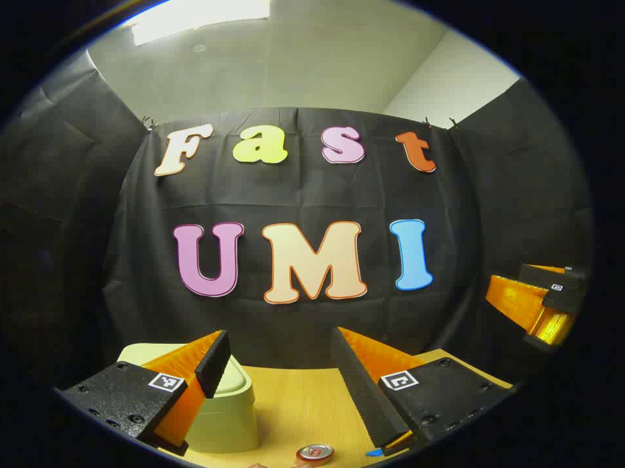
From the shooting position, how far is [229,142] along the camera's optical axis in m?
0.755

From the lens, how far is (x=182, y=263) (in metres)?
0.624

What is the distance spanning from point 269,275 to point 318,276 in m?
0.161

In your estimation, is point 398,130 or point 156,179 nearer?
point 156,179

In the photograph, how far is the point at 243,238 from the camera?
661 mm

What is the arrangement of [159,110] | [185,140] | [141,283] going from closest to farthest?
[141,283] < [185,140] < [159,110]

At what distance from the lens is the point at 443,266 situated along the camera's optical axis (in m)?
0.685

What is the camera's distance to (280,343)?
616 mm

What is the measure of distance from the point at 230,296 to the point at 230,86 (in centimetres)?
207.2

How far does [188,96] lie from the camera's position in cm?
134.4

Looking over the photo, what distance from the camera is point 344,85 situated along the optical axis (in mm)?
1607

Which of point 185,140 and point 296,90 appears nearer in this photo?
point 185,140

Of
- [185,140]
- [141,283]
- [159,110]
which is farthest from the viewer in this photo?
[159,110]

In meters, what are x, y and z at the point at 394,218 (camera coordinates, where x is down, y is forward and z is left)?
(-0.064, 0.730, -0.307)

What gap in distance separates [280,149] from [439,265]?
806 millimetres

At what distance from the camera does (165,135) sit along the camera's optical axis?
0.737 m

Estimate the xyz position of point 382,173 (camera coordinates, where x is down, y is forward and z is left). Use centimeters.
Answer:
(-26.8, 76.6, -28.4)

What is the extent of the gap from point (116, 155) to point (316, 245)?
3.161 feet

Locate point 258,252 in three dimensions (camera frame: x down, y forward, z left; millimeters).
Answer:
(69, 659, 174)

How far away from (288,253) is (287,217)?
0.138 meters

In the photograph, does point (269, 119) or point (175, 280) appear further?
point (269, 119)

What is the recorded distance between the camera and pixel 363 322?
0.643 metres

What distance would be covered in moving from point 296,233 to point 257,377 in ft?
1.882
